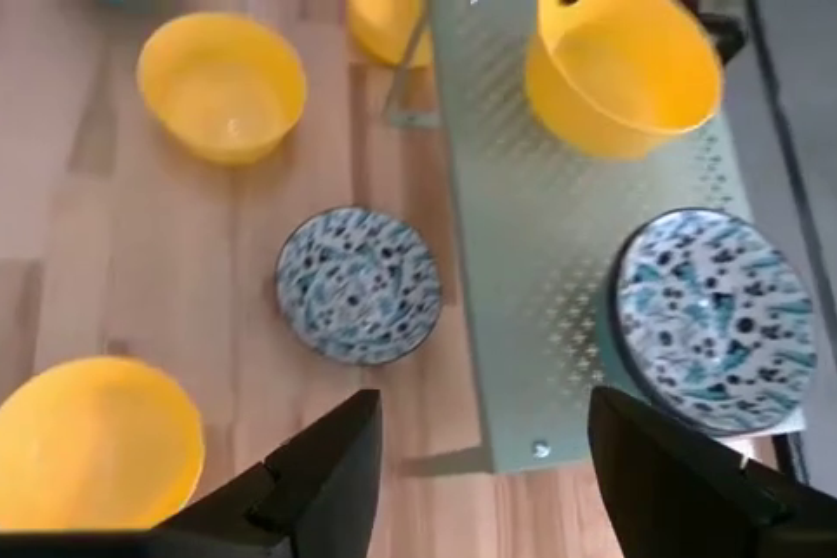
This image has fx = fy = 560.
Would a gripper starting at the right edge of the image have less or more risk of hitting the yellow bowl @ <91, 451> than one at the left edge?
less
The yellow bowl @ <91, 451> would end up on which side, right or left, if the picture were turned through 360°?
left
